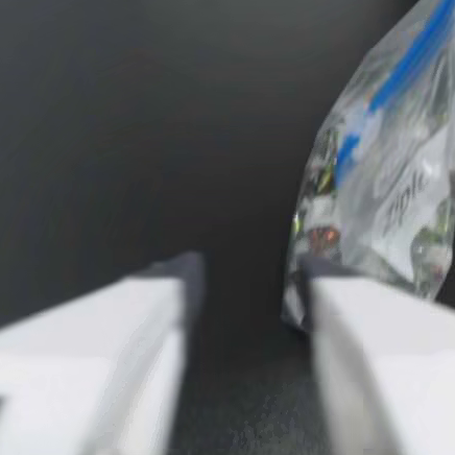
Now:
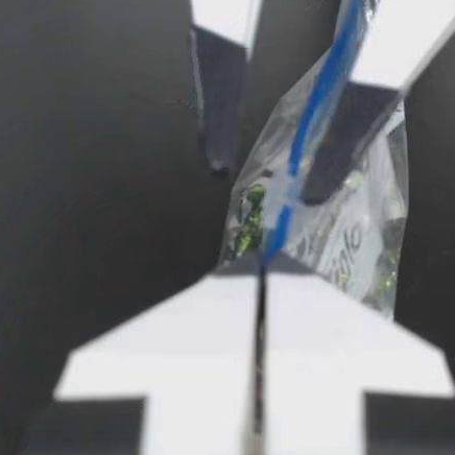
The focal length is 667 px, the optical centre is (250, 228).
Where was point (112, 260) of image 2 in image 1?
[202, 190]
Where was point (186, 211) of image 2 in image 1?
[267, 154]
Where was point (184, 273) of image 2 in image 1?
[264, 207]
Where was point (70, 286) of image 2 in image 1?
[166, 209]
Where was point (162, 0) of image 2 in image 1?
out of view
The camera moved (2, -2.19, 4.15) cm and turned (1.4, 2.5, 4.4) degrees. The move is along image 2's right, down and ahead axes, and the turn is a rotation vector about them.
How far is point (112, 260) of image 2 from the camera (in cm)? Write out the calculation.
In image 1: (202, 190)
Lens distortion: small
Without the rotation = (202, 190) rotated by (-1.4, -2.5, -4.4) degrees = (171, 211)
Disparity in x = 171 − 112 = 59 px
Pixels from centre = 171 − 250 = -79 px
Depth = (focal length × move right − pixels from centre × move ahead) ÷ disparity = (667 × 2 − (-79) × 4.15) ÷ 59 = (1334 − (-327.85)) ÷ 59 = 1661.85 ÷ 59 = 28.2 cm
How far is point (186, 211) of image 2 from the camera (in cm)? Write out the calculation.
In image 1: (267, 154)
Lens distortion: small
Without the rotation = (267, 154) rotated by (-1.4, -2.5, -4.4) degrees = (233, 170)
Disparity in x = 233 − 186 = 47 px
Pixels from centre = 233 − 250 = -17 px
Depth = (focal length × move right − pixels from centre × move ahead) ÷ disparity = (667 × 2 − (-17) × 4.15) ÷ 47 = (1334 − (-70.55)) ÷ 47 = 1404.55 ÷ 47 = 29.9 cm
